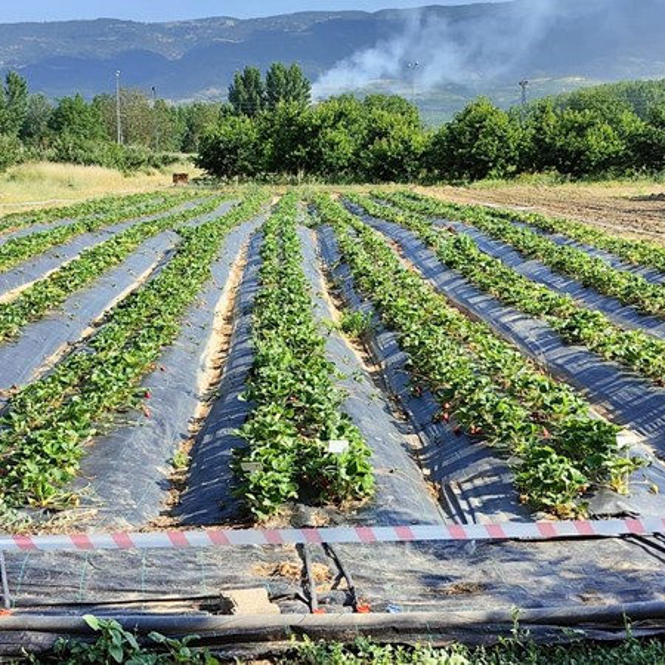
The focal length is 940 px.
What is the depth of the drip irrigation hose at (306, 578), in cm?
491.0
